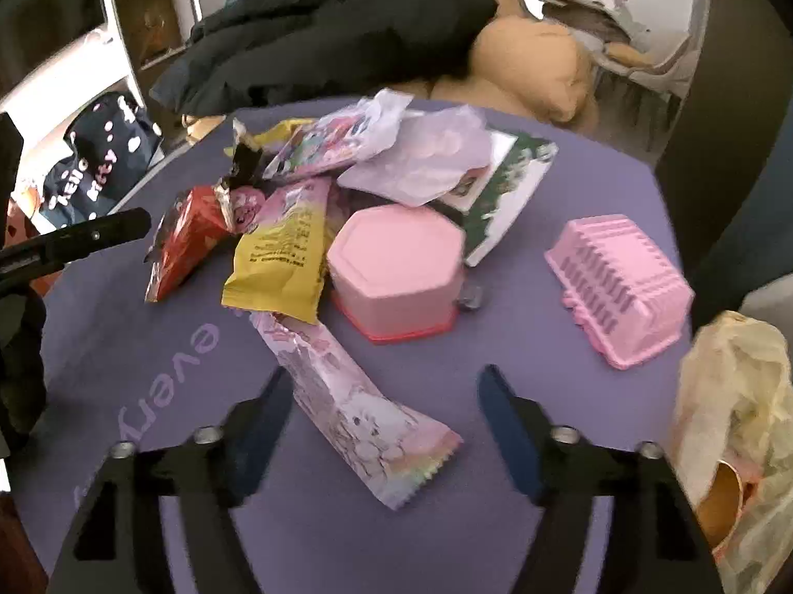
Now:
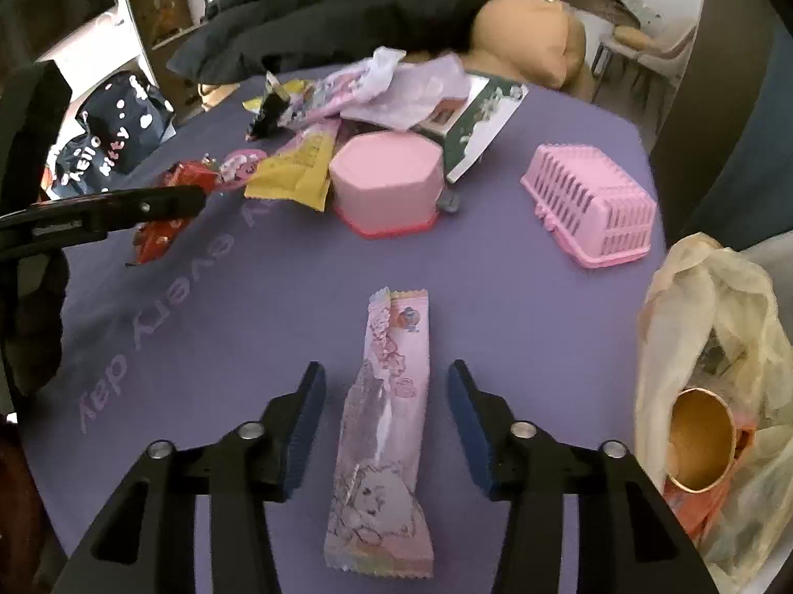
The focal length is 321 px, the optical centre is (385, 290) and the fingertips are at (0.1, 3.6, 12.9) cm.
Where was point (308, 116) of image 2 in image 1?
[297, 172]
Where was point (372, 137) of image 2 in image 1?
[377, 213]
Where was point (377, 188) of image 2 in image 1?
[389, 295]
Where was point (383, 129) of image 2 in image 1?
[390, 202]
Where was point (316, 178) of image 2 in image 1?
[307, 280]
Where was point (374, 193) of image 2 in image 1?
[385, 300]
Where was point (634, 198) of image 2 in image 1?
[673, 291]
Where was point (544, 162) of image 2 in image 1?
[577, 243]
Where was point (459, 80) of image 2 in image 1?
[480, 137]
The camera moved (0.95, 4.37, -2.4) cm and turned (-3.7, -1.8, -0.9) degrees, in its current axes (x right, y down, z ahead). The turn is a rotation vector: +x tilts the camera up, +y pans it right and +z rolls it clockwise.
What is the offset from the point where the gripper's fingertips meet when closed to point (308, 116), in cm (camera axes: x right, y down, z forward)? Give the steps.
In image 1: (297, 172)
Lens distortion: too large to triangulate
Depth ≈ 21.8 cm
Right of the camera ≈ -6.0 cm
Down from the camera ≈ -13.5 cm
Offset = (right, down, depth) - fingertips = (-6.0, -13.5, 21.8) - (0.1, 3.6, 12.9) = (-6.1, -17.1, 8.9) cm
If I closed now, would that point be between the fingertips? no
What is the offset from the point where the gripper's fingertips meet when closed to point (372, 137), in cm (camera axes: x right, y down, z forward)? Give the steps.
In image 1: (377, 213)
Lens distortion: too large to triangulate
Depth ≈ 17.6 cm
Right of the camera ≈ -0.8 cm
Down from the camera ≈ -9.1 cm
Offset = (right, down, depth) - fingertips = (-0.8, -9.1, 17.6) - (0.1, 3.6, 12.9) = (-0.9, -12.7, 4.7) cm
If I closed now, would that point be between the fingertips? no
